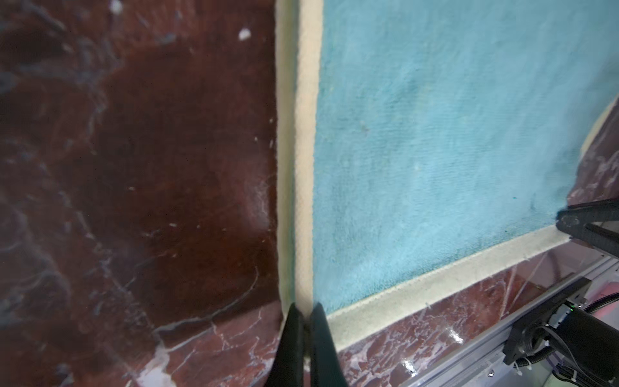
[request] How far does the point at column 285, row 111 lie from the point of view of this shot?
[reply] I'd estimate 76 millimeters.
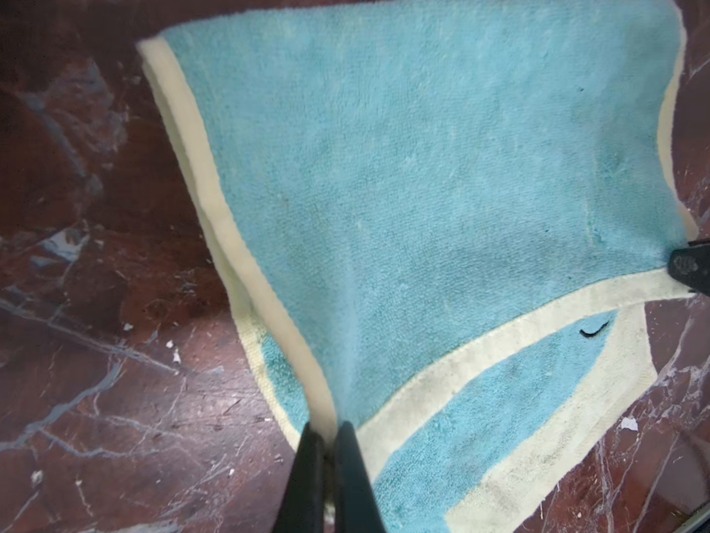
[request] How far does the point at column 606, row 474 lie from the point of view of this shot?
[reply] I'd estimate 280 millimeters.
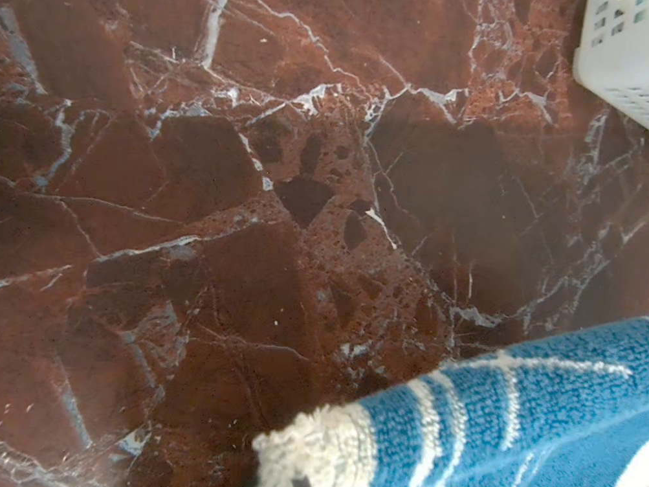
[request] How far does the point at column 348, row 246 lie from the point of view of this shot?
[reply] I'd estimate 228 millimeters.
